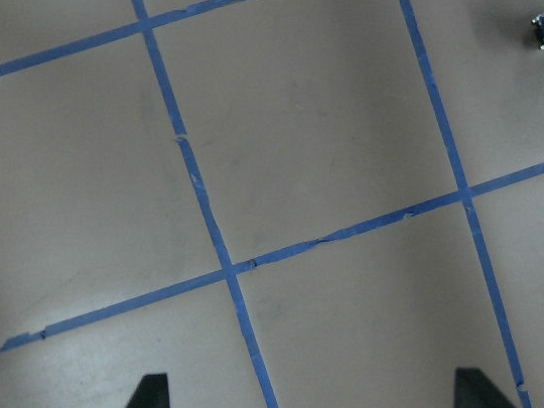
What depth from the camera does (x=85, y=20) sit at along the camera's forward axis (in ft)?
1.396

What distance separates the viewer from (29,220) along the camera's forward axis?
1.395ft

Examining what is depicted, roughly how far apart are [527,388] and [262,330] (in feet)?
0.881

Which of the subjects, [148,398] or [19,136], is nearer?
[148,398]

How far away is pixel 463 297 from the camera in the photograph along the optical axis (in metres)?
0.451

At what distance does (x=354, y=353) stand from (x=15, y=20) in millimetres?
436

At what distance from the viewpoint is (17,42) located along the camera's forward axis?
0.422 m

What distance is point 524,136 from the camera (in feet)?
1.481

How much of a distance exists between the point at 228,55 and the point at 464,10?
228mm

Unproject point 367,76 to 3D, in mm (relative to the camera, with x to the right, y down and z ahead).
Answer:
(89, -120, 441)

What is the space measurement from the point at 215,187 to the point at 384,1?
23.5 cm

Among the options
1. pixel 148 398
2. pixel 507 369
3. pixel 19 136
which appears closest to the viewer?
pixel 148 398

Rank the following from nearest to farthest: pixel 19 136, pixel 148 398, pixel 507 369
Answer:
pixel 148 398, pixel 19 136, pixel 507 369

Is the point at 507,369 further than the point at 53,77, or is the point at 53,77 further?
the point at 507,369

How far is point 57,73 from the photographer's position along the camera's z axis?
425 mm

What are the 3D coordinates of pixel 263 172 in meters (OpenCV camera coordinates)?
(-0.008, -0.029, 0.437)

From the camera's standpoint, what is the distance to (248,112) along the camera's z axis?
17.14 inches

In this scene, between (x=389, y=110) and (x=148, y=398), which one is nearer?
(x=148, y=398)

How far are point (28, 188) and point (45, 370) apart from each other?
0.167 meters

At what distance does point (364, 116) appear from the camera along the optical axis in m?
0.442

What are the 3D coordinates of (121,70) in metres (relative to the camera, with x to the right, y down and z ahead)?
(-0.137, -0.122, 0.428)

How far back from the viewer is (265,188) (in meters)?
0.438

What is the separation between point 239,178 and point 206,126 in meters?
0.057
